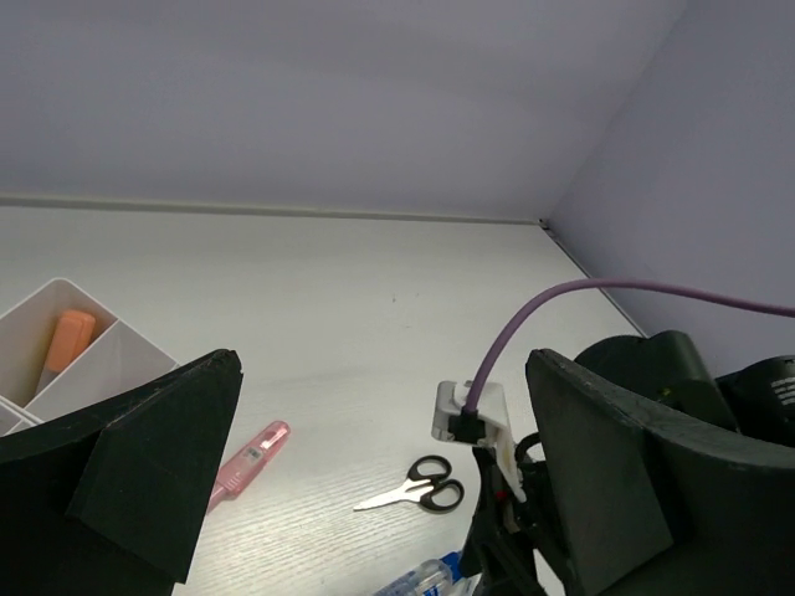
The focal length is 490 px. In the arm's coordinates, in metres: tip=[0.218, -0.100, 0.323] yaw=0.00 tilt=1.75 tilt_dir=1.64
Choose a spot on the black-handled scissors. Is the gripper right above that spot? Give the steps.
Black-handled scissors: at (420, 487)
Going straight down, the gripper lands: below the picture
Error right in the picture: about 0.138 m
Error up in the picture: about 0.151 m
Picture right, in the arm's axes = (cos(yaw), sin(yaw)) = (cos(0.00), sin(0.00)) = (1.000, 0.000)
Picture up, in the arm's axes = (-sin(yaw), cos(yaw)) = (0.000, 1.000)
Move = error right * picture right + error up * picture up = 0.138 * (1.000, 0.000) + 0.151 * (0.000, 1.000) = (0.138, 0.151) m
New position = tip + move = (0.218, -0.100) + (0.138, 0.151) = (0.356, 0.051) m
Length of the move = sqrt(0.138^2 + 0.151^2) = 0.205 m
Lined up (within 0.02 m)? 0.205 >= 0.02, so no
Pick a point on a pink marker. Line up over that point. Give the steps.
Pink marker: at (236, 474)
Going straight down, the gripper lands: below the picture
Error right in the picture: about -0.038 m
Error up in the picture: about 0.123 m
Picture right, in the arm's axes = (cos(yaw), sin(yaw)) = (cos(0.00), sin(0.00)) = (1.000, 0.000)
Picture up, in the arm's axes = (-sin(yaw), cos(yaw)) = (0.000, 1.000)
Move = error right * picture right + error up * picture up = -0.038 * (1.000, 0.000) + 0.123 * (0.000, 1.000) = (-0.038, 0.123) m
New position = tip + move = (0.218, -0.100) + (-0.038, 0.123) = (0.180, 0.023) m
Length of the move = sqrt((-0.038)^2 + 0.123^2) = 0.129 m
Already lined up (within 0.02 m)? 0.129 >= 0.02, so no
